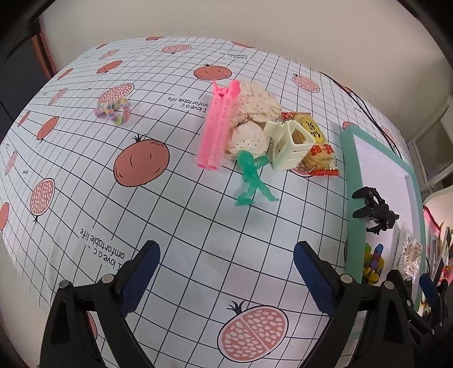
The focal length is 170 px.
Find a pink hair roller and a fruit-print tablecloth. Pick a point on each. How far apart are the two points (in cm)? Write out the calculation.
Pink hair roller: at (218, 124), depth ≈ 16.2 cm
Fruit-print tablecloth: at (175, 226), depth ≈ 15.7 cm
Gap in the image plane ≈ 10.6 cm
Depth gap = 16.2 − 15.7 = 0.5 cm
Distance = √(gap in the image plane² + depth gap²) = √(10.6² + 0.5²) = 10.6 cm
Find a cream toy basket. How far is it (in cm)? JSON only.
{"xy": [288, 147], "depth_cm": 15.2}
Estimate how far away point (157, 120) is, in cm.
20.4
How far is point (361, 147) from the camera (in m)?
0.23
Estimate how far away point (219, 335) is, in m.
0.12
